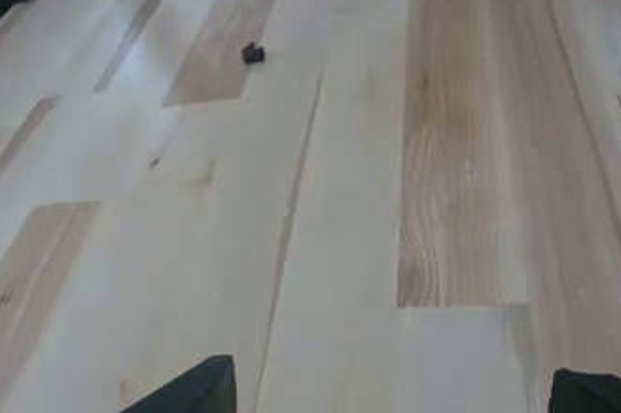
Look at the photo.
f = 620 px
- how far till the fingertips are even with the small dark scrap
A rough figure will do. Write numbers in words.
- Two hundred eighty millimetres.
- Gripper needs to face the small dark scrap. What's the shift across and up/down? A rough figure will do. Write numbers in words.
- Left: fifty-six millimetres and up: forty-eight millimetres.
